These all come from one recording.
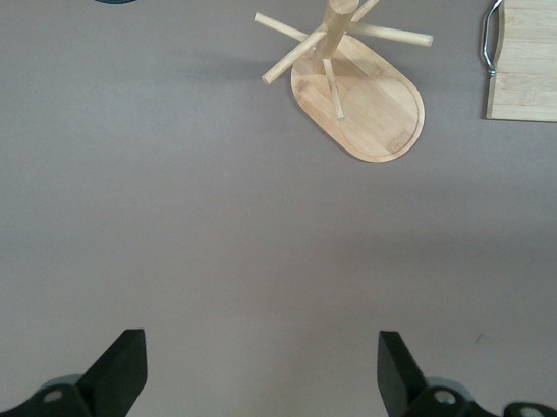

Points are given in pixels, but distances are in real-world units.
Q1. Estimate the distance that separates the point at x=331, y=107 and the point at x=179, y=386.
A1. Roughly 532mm.

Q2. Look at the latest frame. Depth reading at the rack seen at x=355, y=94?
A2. Roughly 588mm.

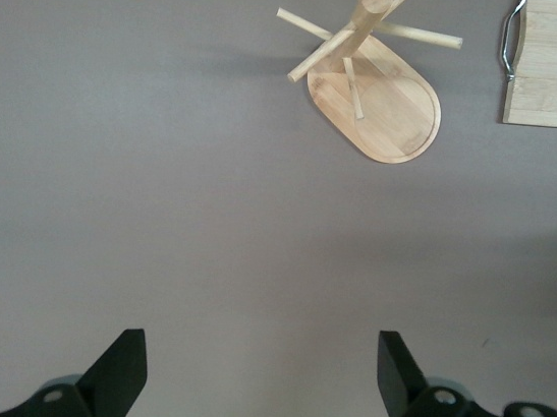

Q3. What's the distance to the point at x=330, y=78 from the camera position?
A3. Roughly 578mm.

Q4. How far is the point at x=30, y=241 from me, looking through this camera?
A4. Roughly 644mm.

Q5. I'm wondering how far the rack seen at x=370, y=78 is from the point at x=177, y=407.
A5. Roughly 631mm.

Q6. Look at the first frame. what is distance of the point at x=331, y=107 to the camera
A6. Roughly 592mm.

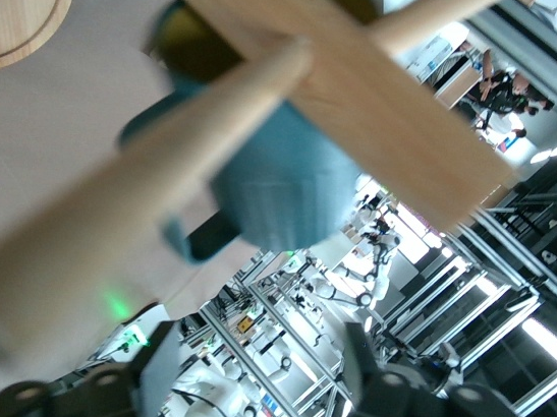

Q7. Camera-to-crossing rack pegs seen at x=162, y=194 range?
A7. Roughly 85mm.

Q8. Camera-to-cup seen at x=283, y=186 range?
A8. Roughly 147mm.

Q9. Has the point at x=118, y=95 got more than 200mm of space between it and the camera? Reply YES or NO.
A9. YES.

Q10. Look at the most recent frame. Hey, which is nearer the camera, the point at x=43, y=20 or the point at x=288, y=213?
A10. The point at x=288, y=213.

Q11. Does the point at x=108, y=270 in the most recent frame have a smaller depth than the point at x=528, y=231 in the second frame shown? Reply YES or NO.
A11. YES.

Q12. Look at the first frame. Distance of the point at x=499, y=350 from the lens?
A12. Roughly 657mm.

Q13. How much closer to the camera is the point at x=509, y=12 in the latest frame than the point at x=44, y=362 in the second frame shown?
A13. 261mm.

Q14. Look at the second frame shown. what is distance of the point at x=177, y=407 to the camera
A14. Roughly 689mm.

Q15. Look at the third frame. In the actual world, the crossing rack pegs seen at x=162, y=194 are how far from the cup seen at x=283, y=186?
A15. Roughly 68mm.

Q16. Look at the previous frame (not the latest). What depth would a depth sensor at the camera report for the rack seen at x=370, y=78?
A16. Roughly 578mm.

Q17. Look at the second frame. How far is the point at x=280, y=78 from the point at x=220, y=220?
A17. Roughly 237mm.

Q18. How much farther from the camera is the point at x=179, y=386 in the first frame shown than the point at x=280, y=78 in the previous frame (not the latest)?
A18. 94mm.

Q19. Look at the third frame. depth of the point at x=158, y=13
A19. Roughly 373mm.

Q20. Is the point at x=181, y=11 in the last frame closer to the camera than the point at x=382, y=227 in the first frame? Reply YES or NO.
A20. YES.

